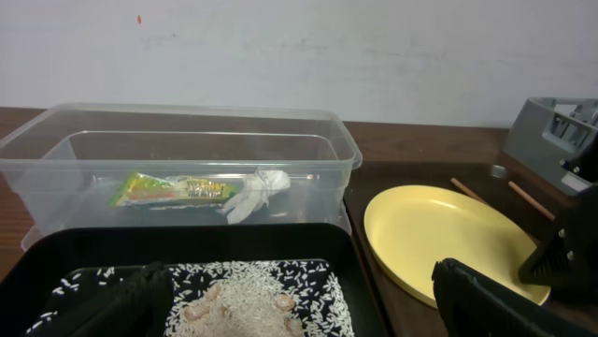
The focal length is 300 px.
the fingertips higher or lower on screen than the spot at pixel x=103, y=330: higher
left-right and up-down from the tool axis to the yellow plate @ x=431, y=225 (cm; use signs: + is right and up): +15.5, -14.6
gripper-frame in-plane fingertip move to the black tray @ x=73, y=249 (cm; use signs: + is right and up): -19.7, -10.5
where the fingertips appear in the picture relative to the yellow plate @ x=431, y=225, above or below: below
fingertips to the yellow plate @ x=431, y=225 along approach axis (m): 0.224
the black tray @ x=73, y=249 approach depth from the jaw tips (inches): 5.2
